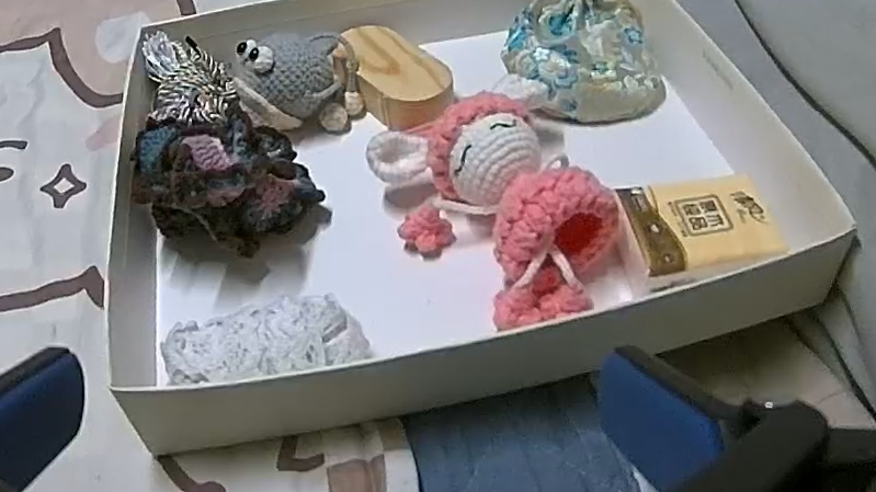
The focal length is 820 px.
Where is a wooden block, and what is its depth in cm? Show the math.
Position in the image: (404, 78)
Endpoints: (357, 85), (440, 61)
Apparent span = √((440 - 357)² + (85 - 61)²) = 86 px
True span ≈ 4.9 cm
Distance from the camera = focal length × true span / apparent span = 820 × 4.9 / 86 = 46.7 cm
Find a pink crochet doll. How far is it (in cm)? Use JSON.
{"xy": [497, 182], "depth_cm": 36.7}
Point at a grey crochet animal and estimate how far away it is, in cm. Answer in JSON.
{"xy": [294, 72], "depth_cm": 43.4}
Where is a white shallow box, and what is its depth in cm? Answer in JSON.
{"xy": [815, 259], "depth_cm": 30.1}
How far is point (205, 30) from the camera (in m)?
0.49
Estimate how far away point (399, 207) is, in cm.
40.8
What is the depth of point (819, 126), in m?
0.34
